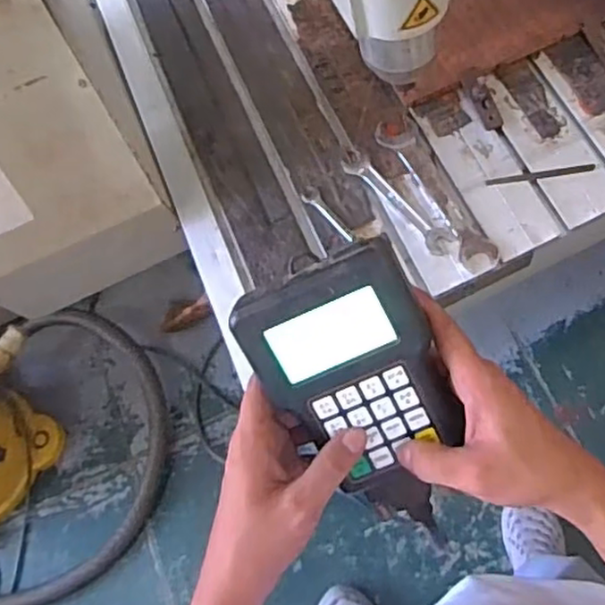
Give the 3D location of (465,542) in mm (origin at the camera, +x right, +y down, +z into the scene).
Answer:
(348, 485, 1423)

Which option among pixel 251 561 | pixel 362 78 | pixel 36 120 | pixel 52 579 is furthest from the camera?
pixel 52 579

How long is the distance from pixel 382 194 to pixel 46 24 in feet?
1.471

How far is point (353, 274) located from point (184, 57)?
2.488ft

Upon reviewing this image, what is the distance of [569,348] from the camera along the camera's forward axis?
1.500 m

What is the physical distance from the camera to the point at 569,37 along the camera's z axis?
0.888m

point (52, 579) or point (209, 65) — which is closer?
point (209, 65)

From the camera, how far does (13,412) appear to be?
1569 mm

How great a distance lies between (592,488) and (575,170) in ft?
1.845

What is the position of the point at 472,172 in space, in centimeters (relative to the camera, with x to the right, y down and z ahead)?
(23.4, -18.1, 86.7)

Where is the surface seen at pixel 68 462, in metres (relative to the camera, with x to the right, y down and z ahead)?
(-0.509, 0.339, 1.665)

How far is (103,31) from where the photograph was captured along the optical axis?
3.459 feet

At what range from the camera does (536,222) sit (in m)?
0.826

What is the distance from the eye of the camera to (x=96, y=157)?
85.8 centimetres

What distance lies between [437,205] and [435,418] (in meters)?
0.494

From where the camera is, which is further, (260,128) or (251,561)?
(260,128)

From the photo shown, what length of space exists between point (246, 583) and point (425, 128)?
26.09 inches

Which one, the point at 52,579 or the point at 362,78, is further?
the point at 52,579

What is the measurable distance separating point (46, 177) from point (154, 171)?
0.140m

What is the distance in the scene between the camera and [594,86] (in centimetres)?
86.4

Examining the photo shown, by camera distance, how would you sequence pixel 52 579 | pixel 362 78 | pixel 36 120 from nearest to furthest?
pixel 36 120 → pixel 362 78 → pixel 52 579

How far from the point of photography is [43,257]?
93.3 centimetres

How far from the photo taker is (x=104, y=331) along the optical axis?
5.533 ft
